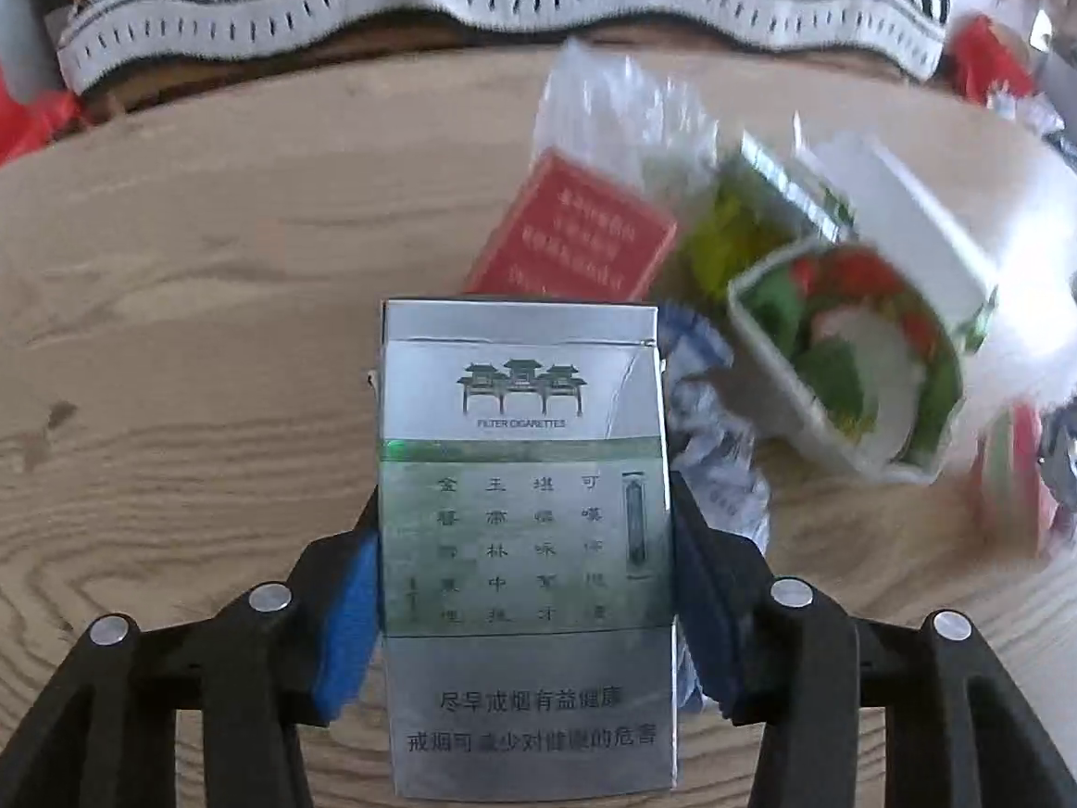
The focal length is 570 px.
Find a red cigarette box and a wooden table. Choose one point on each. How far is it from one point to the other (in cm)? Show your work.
Red cigarette box: pixel (569, 235), depth ≈ 18.6 cm
Wooden table: pixel (153, 319), depth ≈ 22.4 cm
Offset in the image plane ≈ 19.0 cm
Depth offset = 22.4 − 18.6 = 3.8 cm
Total distance = √(offset in the image plane² + depth offset²) = √(19.0² + 3.8²) = 19.4 cm
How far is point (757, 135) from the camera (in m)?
0.328
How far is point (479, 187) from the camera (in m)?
0.280
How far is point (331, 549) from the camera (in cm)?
9.1
